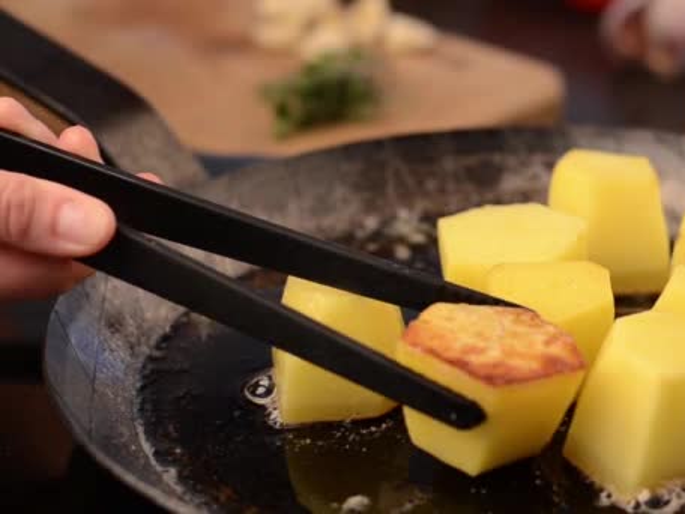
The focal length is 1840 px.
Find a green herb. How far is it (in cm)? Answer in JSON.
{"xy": [323, 92], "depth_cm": 85.8}
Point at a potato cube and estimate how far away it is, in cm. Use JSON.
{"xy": [652, 405], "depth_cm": 44.6}
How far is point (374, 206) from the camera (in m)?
0.611
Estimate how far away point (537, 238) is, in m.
0.525
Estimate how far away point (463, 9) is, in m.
1.186
